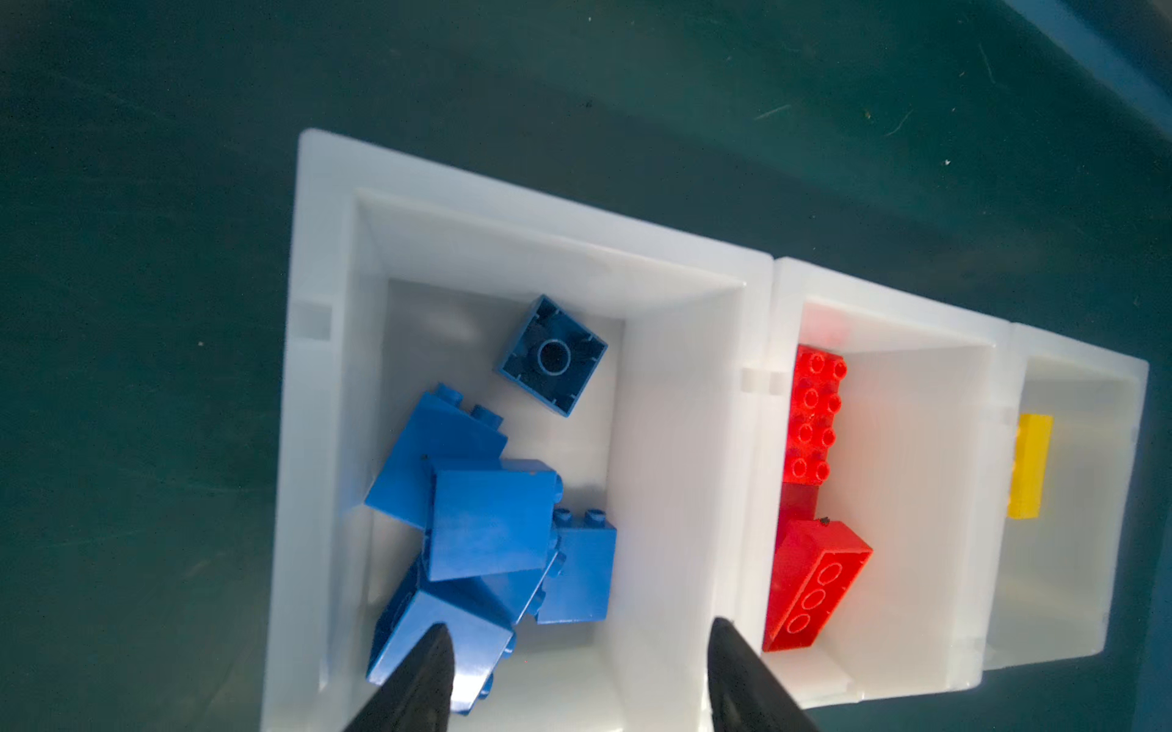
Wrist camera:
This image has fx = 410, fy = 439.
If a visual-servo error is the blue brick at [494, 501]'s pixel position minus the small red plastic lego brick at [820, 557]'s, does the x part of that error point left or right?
left
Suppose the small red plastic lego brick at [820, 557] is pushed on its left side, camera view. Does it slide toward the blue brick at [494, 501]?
no
